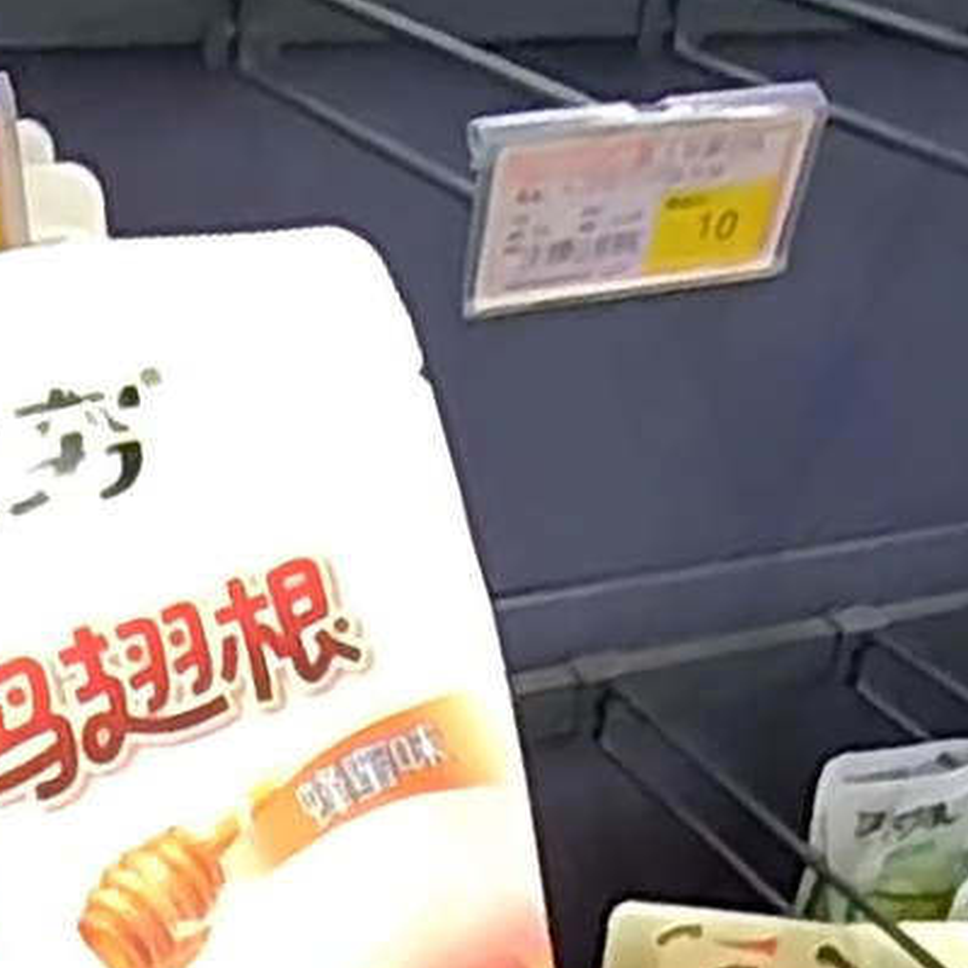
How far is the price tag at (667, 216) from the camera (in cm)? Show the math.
Edge pixels: (472, 218), (803, 181)
Actual span: about 7.3 cm
Span in pixels = sqrt((803 - 472)^2 + (218 - 181)^2) = 333 px
Focal length: about 1800 px
Depth = focal length * actual span / span in pixels = 1800 * 7.3 / 333 = 39.5 cm
